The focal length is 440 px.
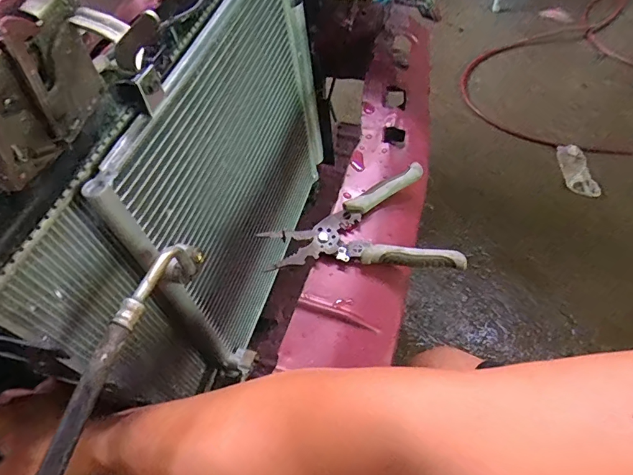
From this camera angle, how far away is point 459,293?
98.9 cm

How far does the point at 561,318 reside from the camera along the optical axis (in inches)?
37.01

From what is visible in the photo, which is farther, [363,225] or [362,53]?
[362,53]

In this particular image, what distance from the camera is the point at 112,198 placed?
343 mm

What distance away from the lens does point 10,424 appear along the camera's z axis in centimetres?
35.0

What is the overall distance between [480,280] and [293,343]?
0.707 meters

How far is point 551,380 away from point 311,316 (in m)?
0.227

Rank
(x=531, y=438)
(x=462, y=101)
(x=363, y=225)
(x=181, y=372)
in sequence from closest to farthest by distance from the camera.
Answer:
(x=531, y=438)
(x=363, y=225)
(x=181, y=372)
(x=462, y=101)

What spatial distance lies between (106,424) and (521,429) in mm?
317

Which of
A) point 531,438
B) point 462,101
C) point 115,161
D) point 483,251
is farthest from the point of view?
point 462,101

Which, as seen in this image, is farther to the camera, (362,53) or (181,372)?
(362,53)

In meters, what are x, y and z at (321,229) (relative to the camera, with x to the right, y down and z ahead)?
(0.005, -0.008, 0.452)

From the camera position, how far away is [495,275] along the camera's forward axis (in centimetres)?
100.0

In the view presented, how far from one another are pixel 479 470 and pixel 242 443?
0.137m

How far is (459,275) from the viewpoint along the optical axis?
998 millimetres

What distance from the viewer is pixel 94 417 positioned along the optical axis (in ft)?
1.205

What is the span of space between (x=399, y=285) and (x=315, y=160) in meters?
0.423

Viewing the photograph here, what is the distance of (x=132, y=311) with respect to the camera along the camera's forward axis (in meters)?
0.327

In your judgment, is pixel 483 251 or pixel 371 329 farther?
pixel 483 251

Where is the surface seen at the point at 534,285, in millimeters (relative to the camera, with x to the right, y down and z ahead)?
(487, 108, 982)

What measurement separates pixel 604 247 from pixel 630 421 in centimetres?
113.3

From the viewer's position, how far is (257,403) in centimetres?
28.2

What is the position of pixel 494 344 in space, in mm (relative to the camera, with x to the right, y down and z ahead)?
(375, 226, 928)
